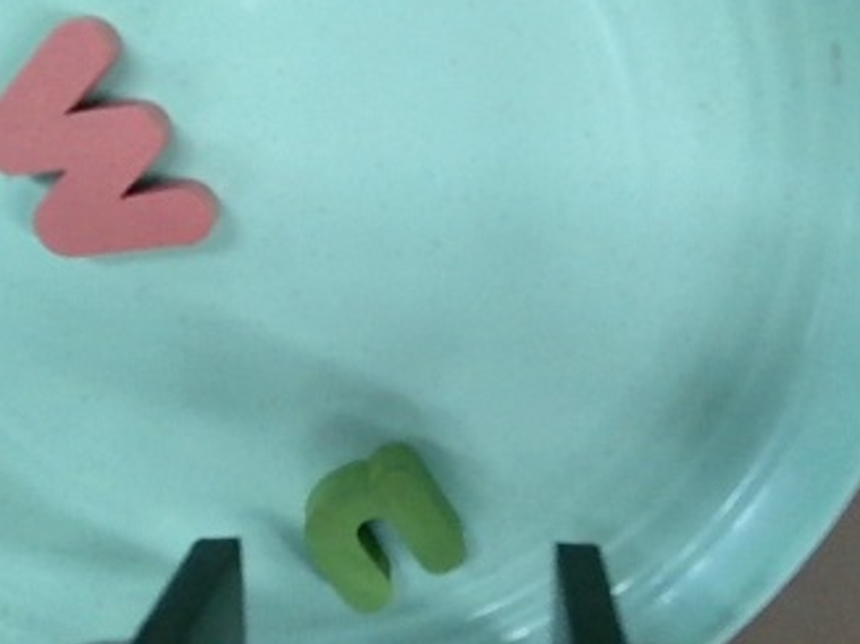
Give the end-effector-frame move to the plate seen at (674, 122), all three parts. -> Right by 4.3 centimeters / up by 7.7 centimeters / forward by 0.3 centimeters.
